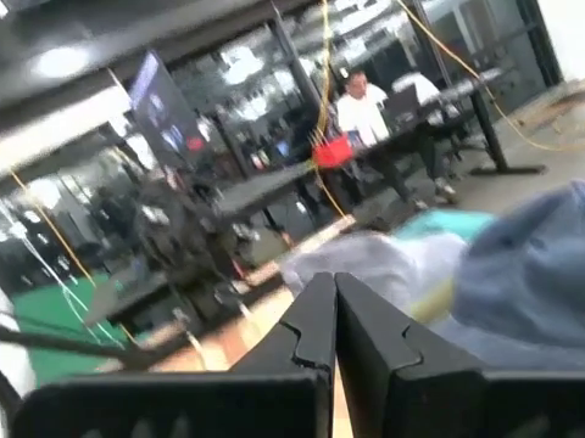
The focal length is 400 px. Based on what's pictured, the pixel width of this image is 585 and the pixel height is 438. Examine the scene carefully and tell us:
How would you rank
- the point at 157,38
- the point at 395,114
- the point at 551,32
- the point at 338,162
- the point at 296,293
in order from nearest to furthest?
the point at 296,293, the point at 338,162, the point at 395,114, the point at 157,38, the point at 551,32

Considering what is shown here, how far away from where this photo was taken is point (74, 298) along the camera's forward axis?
11.258 ft

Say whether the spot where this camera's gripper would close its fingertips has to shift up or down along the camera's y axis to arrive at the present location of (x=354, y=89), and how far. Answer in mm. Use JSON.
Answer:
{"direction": "up", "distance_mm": 1059}

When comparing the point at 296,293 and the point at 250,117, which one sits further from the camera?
the point at 250,117

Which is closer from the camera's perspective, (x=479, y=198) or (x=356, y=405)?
(x=356, y=405)

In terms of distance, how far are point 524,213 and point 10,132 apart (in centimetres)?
420.9

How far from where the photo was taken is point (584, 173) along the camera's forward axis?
2540 millimetres

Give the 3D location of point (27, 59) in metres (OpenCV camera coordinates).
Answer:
(-2.214, -1.338, 3.324)

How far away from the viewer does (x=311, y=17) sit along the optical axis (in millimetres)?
3792

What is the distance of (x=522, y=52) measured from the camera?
4.343 m

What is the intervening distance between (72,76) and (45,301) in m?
1.947

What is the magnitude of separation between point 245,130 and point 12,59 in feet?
6.566

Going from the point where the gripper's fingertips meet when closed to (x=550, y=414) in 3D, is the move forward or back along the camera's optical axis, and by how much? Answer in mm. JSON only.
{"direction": "back", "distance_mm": 73}

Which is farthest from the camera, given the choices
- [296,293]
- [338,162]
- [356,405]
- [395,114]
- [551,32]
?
[551,32]

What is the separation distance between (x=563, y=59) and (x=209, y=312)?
17.169 ft

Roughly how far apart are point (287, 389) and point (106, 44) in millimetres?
4077

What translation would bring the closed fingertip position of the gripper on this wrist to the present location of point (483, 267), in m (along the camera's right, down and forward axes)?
(0.147, 0.022, 0.218)

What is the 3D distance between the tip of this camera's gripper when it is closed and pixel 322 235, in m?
0.866

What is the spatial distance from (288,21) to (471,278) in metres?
3.946

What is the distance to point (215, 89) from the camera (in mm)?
3753

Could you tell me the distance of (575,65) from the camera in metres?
4.286

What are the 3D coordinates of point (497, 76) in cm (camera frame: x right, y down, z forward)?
(156.7, -109.2, 295.9)

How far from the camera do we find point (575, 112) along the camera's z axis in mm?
3660

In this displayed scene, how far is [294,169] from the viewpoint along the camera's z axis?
1343 millimetres

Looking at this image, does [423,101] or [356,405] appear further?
[423,101]

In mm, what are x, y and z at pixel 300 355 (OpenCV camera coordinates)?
(1, 22, 62)

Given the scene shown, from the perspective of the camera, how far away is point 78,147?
3661mm
